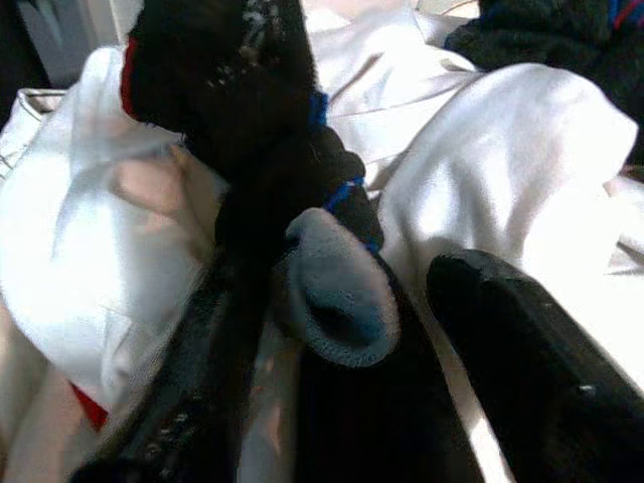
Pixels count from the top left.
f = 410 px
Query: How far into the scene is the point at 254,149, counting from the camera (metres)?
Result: The depth is 0.104 m.
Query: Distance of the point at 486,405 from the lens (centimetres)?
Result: Looks like 7.5 cm.
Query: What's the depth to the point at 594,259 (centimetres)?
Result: 9.6 cm from the camera.
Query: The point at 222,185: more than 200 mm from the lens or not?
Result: No
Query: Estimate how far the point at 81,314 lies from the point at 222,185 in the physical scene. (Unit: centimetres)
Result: roughly 5.4 cm
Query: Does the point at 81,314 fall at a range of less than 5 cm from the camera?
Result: No
